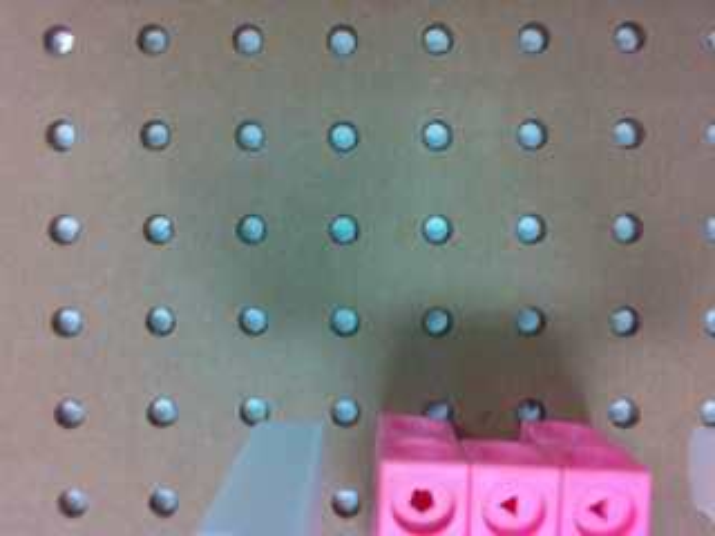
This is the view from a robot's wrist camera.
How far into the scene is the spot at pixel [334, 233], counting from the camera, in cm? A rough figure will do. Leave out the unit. 19
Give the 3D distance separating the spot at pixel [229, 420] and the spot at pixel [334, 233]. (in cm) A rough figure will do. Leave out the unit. 6
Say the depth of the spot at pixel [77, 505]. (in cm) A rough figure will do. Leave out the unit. 19
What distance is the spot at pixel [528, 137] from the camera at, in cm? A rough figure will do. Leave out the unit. 19
